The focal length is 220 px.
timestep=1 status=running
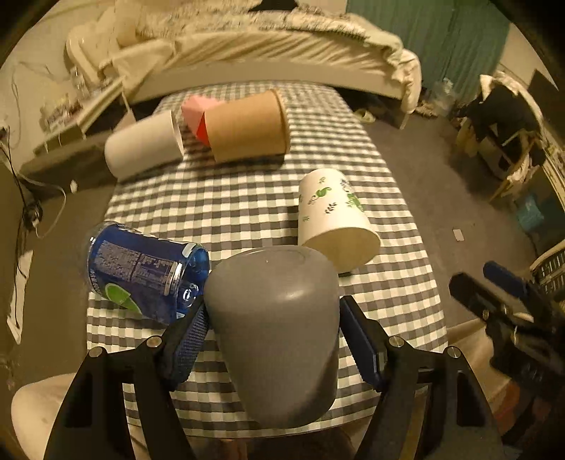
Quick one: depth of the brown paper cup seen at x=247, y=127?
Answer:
About 20.6 cm.
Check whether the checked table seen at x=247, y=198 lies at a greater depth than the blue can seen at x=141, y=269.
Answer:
Yep.
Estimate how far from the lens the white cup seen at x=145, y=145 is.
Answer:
About 21.0 cm.
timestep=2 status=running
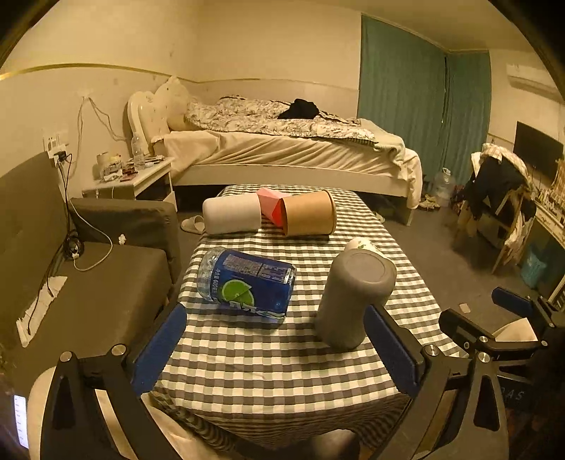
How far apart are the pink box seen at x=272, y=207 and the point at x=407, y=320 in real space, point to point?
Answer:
About 30.8 cm.
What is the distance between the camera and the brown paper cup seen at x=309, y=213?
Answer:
About 36.7 cm.
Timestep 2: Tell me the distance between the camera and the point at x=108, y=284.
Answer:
About 51.8 cm.
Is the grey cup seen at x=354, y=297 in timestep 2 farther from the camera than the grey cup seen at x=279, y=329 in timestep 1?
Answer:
Yep.
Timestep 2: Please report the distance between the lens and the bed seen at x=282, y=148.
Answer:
About 127.1 cm.
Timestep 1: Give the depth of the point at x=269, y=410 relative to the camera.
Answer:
About 8.6 cm.
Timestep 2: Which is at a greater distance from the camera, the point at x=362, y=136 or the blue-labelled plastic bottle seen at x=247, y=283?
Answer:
The point at x=362, y=136.
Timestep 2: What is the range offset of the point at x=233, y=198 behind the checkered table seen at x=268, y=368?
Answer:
About 18.4 cm.
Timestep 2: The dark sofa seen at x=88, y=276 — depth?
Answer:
About 52.4 cm.
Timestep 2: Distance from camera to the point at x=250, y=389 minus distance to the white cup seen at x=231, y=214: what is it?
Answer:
About -19.4 cm.
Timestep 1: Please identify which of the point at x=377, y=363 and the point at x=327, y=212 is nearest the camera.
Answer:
The point at x=377, y=363.
